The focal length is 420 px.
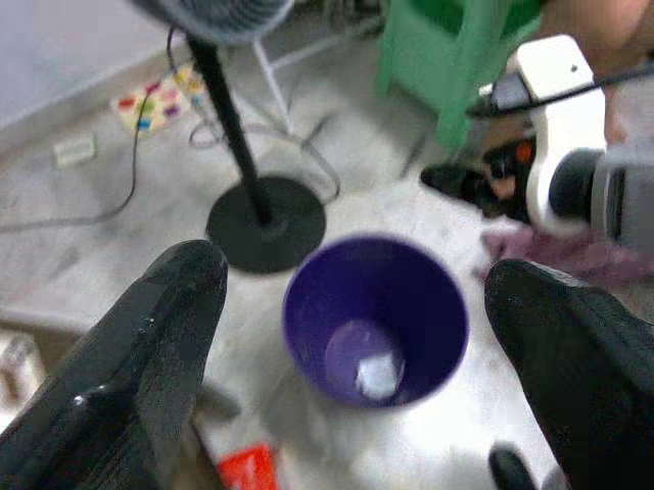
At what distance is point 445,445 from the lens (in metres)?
0.80

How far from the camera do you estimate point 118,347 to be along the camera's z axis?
60 mm

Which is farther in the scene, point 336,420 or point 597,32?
point 336,420

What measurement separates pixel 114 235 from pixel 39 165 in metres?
0.34

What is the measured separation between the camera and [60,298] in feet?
3.04

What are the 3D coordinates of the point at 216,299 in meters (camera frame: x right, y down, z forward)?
(-0.026, 0.013, 0.096)

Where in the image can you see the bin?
[308, 307]

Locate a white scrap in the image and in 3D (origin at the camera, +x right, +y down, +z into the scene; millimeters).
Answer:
(377,377), at (95, 264, 828)

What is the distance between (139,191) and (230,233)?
288 mm

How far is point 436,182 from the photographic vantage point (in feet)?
1.19

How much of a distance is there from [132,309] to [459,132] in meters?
1.13

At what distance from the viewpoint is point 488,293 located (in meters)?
0.10

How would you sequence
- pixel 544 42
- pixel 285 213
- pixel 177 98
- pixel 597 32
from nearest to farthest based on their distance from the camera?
pixel 544 42 < pixel 597 32 < pixel 285 213 < pixel 177 98

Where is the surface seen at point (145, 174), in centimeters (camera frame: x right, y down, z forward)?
(-48.6, -18.8, 109.4)

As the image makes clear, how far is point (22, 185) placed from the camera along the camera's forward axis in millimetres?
1079

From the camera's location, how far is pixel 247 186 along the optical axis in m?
0.87

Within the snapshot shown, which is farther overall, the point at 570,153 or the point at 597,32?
the point at 597,32

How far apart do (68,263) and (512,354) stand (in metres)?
1.09

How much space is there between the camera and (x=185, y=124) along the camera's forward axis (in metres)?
1.18
